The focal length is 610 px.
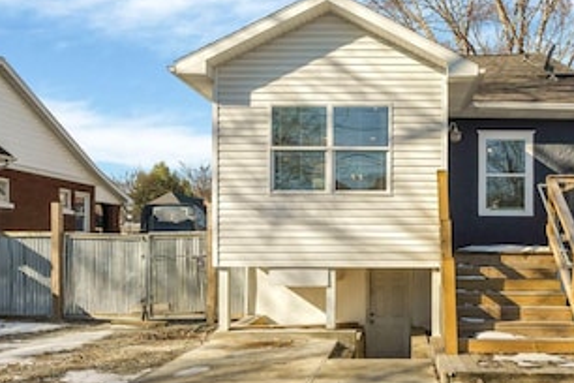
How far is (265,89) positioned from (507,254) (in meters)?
4.24

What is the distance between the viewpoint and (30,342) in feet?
32.9

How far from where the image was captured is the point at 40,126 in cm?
2028

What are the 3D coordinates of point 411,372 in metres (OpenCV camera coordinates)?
(1.34, 1.94, 6.38)

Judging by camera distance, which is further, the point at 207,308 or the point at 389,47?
the point at 207,308

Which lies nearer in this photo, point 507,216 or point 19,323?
point 507,216

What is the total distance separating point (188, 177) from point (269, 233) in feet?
128

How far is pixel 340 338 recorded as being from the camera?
331 inches

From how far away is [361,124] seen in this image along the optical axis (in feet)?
28.5

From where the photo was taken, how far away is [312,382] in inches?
242

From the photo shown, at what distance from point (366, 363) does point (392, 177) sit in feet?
9.11

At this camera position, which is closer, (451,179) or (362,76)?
(362,76)

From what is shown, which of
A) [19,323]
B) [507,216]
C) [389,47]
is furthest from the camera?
[19,323]

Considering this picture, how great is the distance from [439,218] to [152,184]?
31.3 metres

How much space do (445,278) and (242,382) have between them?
2.57 m

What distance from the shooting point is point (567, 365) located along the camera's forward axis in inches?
236

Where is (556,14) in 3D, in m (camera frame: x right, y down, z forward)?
(9.23, -6.15, 19.81)

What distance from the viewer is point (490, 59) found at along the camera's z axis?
13.3 m

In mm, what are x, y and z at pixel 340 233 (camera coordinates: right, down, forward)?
(778, 595, 8635)

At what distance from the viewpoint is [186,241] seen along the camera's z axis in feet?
39.7

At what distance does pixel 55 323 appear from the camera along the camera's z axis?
1220 centimetres

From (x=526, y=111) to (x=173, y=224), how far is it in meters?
16.4

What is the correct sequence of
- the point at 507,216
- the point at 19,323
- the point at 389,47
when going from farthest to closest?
1. the point at 19,323
2. the point at 507,216
3. the point at 389,47
